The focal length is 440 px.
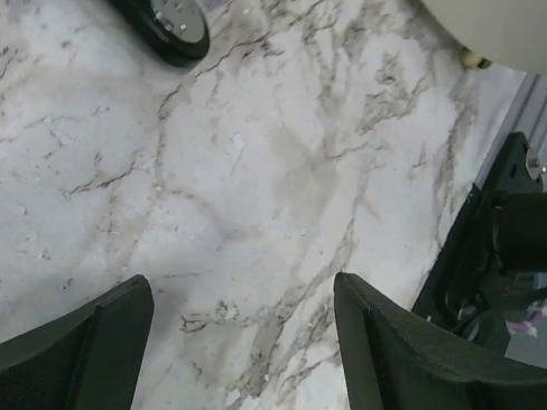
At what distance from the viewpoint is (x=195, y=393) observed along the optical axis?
0.600 feet

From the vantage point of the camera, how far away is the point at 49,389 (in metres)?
0.074

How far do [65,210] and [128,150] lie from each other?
3.3 cm

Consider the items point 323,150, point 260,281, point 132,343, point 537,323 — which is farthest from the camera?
point 537,323

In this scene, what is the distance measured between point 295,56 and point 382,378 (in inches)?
7.19

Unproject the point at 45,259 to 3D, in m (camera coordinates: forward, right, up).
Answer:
(0.149, -0.079, -0.019)

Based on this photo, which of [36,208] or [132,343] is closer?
[132,343]

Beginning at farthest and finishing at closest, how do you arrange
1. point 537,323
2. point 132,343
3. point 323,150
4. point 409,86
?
point 537,323 → point 409,86 → point 323,150 → point 132,343

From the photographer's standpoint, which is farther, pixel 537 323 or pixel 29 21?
pixel 537 323

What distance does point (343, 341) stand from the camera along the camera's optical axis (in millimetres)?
134

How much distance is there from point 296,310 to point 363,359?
117 mm

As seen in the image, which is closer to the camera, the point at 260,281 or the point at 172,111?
the point at 172,111

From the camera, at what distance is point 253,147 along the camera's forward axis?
0.212 metres

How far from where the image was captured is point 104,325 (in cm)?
10.1

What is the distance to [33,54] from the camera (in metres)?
0.152

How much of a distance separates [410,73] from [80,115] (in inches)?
8.89

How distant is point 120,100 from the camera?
0.171 meters

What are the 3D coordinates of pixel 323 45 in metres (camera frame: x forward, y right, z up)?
(0.250, 0.028, 0.089)

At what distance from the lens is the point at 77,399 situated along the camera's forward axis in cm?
8.5

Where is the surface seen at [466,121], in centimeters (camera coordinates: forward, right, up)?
(35.3, 15.2, 6.6)

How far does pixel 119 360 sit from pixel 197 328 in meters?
0.076

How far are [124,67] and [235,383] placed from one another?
0.471 feet

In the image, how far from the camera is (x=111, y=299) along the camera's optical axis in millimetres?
113
